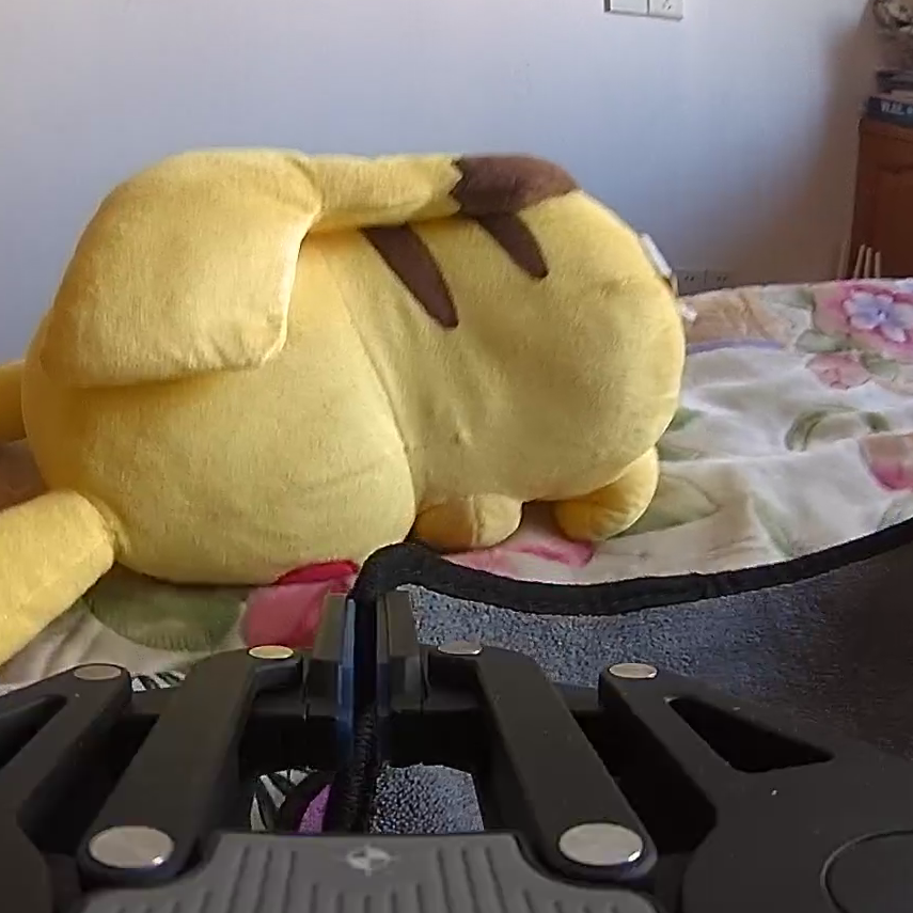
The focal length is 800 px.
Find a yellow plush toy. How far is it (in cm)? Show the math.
Pixel: (284, 361)
Endpoints: (167, 160), (265, 580)
Span in pixels = sqrt((265 - 167)**2 + (580 - 160)**2) = 431 px
Real span ~ 22.0 cm
Distance = focal length * real span / span in pixels = 800 * 22.0 / 431 = 40.8 cm
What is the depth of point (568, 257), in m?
0.423
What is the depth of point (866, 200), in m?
1.475
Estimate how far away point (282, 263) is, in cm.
37.6
